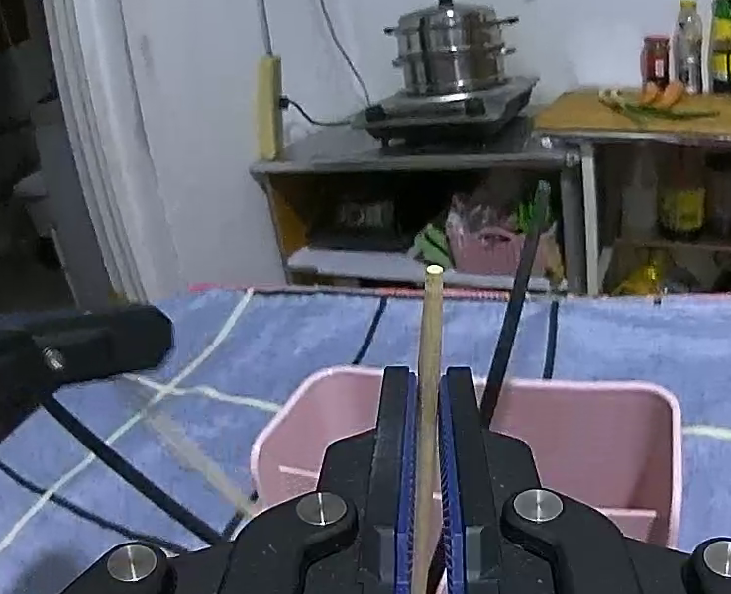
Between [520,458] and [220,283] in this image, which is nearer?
[520,458]

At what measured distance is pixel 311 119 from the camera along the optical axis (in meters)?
1.539

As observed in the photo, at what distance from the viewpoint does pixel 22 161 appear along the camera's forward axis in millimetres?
2891

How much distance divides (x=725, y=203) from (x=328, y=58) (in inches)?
42.85

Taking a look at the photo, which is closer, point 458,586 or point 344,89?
point 458,586

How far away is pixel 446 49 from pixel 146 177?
0.683 meters

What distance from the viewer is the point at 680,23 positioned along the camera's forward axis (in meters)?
1.186

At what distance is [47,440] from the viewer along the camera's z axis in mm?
475

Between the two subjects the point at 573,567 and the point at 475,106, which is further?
the point at 475,106

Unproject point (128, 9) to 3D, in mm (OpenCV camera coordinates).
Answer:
(-476, -544, 1032)

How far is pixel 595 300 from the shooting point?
0.499 m

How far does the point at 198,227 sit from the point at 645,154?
1.016 meters

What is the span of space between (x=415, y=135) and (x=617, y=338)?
0.848 metres

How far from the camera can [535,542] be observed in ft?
0.242

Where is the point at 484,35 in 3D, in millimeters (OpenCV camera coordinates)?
(250, -558, 1202)

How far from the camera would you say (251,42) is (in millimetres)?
1307

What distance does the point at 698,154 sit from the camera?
4.005ft

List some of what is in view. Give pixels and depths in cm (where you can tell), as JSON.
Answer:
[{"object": "pale wooden chopstick", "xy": [428, 362]}, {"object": "pink holder", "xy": [664, 442], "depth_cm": 18.9}]
